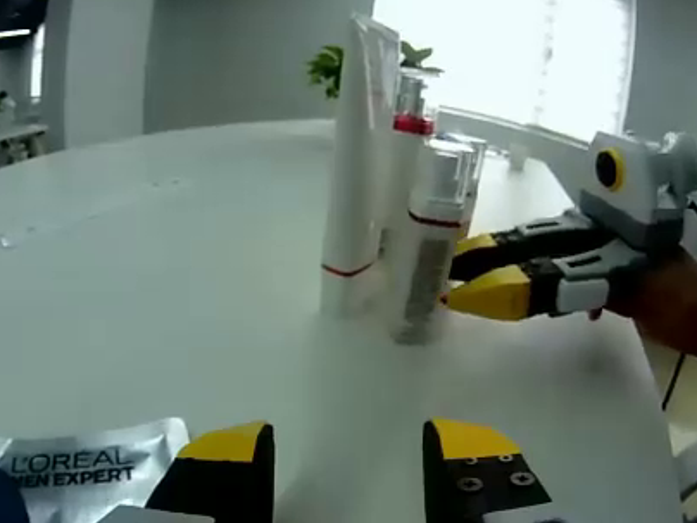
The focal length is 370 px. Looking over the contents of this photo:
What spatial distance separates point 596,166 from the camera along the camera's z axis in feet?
0.654

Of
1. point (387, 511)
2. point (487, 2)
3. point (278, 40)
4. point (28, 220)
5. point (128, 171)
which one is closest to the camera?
point (387, 511)

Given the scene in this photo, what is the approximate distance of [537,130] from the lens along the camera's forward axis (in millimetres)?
1942

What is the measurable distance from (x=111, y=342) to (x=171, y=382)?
0.175 ft

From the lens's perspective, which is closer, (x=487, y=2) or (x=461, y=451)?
(x=461, y=451)

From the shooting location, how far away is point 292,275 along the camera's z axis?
28.1 cm

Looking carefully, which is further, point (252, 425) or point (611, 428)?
point (611, 428)

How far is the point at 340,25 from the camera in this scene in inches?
81.58

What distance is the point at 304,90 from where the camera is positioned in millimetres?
2345

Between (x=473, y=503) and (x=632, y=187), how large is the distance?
0.206 metres

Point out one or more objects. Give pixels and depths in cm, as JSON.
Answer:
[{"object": "white table", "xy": [102, 271], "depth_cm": 24.3}]

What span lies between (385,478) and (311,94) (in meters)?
2.552

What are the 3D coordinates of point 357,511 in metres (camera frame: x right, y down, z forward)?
(0.004, 0.097, 0.118)

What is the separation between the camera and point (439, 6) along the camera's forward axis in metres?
1.882

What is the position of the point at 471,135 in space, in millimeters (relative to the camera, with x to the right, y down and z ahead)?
(765, -775, 2082)

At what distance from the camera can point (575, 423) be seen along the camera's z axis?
6.38 inches

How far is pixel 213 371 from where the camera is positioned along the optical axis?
17.7 centimetres

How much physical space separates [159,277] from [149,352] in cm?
8.8
